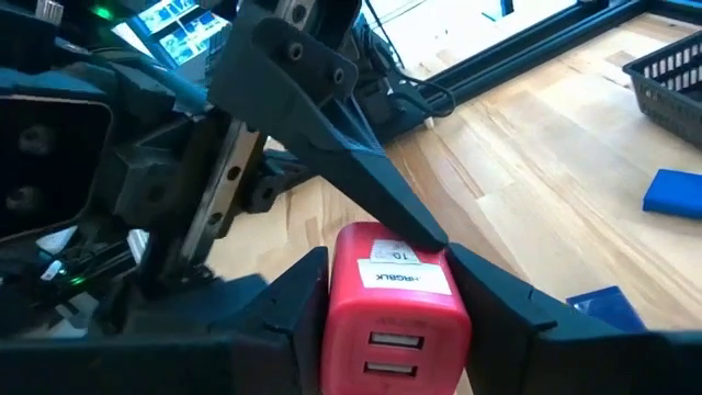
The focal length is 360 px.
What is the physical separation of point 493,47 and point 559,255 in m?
0.357

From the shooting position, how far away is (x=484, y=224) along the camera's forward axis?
13.39 inches

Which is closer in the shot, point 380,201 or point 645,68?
point 380,201

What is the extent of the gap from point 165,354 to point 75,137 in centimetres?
10.4

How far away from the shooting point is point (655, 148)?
0.317 metres

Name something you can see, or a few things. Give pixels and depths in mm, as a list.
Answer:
- red charger block [389,302]: 76 mm

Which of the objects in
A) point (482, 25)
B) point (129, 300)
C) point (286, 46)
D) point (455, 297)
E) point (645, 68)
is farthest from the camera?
point (482, 25)

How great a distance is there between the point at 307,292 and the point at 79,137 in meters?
0.091

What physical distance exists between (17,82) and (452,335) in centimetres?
12.3

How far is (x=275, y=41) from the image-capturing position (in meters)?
0.104

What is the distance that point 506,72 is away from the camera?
18.88 inches

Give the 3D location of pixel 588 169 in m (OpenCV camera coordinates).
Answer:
(0.218, -0.028, 0.332)

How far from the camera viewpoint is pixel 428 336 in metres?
0.078

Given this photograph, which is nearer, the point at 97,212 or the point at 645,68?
the point at 97,212

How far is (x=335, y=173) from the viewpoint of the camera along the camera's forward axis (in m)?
0.103

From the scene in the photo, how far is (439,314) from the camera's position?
0.250 feet

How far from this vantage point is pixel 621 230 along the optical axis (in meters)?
0.279

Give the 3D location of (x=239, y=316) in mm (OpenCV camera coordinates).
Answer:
(-21, 21, 64)
